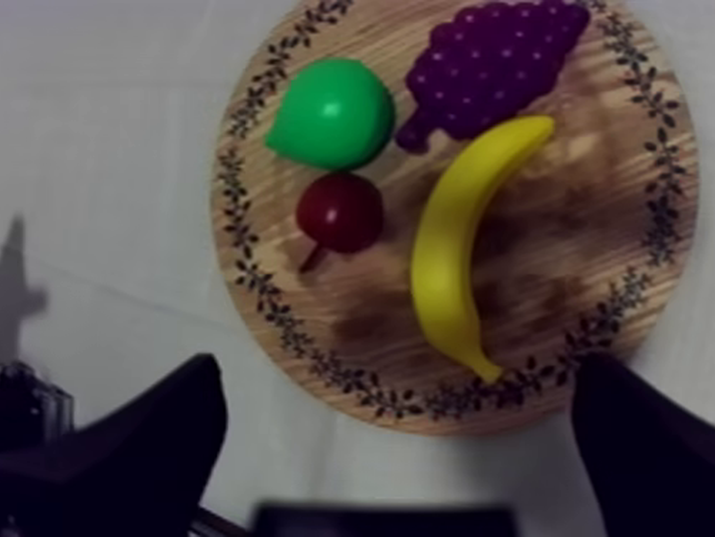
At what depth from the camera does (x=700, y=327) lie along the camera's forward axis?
266 mm

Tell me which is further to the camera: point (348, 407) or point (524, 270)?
point (348, 407)

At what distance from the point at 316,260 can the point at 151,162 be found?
0.167 meters

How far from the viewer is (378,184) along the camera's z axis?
335 millimetres

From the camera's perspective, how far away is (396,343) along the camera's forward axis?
323 mm

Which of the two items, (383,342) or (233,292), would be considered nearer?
(383,342)

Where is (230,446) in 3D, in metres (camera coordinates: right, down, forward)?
(-0.092, 0.125, 0.373)

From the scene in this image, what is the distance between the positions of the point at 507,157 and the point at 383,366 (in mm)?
139

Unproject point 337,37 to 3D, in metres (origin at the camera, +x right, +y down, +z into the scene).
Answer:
(-0.016, -0.151, 0.343)

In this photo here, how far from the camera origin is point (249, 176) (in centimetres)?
36.2

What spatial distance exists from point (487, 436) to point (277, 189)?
0.661 feet

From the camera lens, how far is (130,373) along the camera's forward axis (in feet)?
1.343

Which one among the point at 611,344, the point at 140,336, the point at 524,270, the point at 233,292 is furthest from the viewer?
the point at 140,336

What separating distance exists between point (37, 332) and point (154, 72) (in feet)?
0.847

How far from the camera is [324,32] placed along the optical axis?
345mm

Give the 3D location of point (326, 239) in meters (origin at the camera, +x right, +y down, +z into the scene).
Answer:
(-0.017, -0.016, 0.306)

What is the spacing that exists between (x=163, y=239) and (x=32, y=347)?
7.94 inches

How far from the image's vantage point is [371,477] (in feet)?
1.098

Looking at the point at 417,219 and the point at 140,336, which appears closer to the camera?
the point at 417,219

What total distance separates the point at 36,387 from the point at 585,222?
1.529 feet

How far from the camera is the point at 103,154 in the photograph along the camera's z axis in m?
0.427

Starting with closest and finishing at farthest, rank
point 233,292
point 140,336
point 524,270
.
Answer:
1. point 524,270
2. point 233,292
3. point 140,336

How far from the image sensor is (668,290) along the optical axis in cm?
26.2
